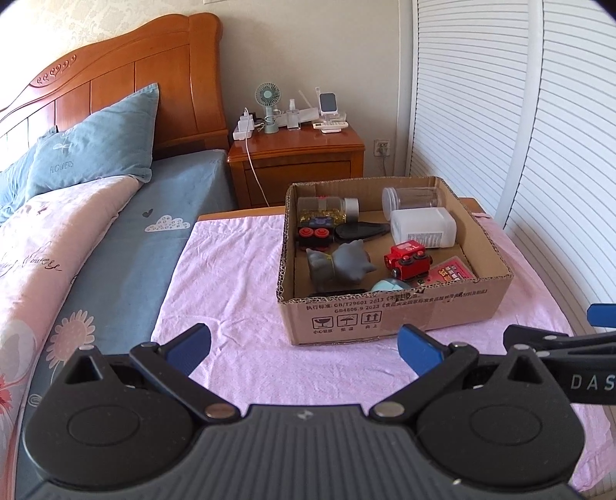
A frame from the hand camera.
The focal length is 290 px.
**How far back from the lens is the point at <487, 254>?
a) 49.3cm b) 30.2cm**
b) 30.2cm

**How far back from the lens is the point at <294, 275>?
a) 63.7cm b) 36.4cm**
b) 36.4cm

**How far back from the lens is the point at <465, 385>?
a) 7.9cm b) 2.6cm c) 4.6cm d) 13.8cm**
a) 7.9cm

